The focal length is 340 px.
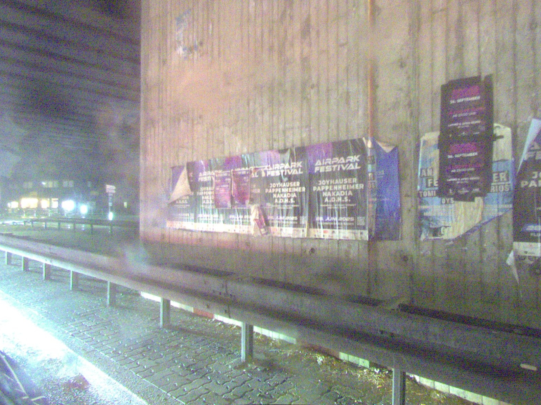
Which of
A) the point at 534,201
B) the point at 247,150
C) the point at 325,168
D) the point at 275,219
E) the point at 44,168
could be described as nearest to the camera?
the point at 534,201

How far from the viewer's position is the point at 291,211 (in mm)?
3208

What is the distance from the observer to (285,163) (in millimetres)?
3280

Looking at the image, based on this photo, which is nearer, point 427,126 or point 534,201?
point 534,201

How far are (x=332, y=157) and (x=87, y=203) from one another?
63005 mm

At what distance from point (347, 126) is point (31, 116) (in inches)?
588

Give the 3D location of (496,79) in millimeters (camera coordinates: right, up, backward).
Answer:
(1471, 781, -2157)

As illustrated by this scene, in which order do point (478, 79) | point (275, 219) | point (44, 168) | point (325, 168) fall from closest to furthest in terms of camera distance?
point (478, 79), point (325, 168), point (275, 219), point (44, 168)

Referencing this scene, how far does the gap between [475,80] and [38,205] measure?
70447 millimetres

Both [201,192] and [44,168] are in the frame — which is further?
[44,168]

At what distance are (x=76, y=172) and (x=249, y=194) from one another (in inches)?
2449

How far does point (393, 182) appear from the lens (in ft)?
8.77

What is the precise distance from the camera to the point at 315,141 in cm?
302

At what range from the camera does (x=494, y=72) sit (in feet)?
7.02

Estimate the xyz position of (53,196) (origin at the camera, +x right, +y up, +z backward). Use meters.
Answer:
(-36.68, 0.99, -57.91)

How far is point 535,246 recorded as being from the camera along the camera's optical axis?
2021 millimetres

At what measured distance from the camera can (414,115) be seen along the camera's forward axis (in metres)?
2.54

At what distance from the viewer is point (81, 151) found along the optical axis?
21257mm

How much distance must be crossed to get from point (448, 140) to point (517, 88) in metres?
0.49

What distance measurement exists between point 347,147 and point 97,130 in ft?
52.9

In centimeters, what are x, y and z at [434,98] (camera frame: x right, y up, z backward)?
(119, 73, -241)

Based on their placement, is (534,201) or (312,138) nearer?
(534,201)

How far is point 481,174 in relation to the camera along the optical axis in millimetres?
2213
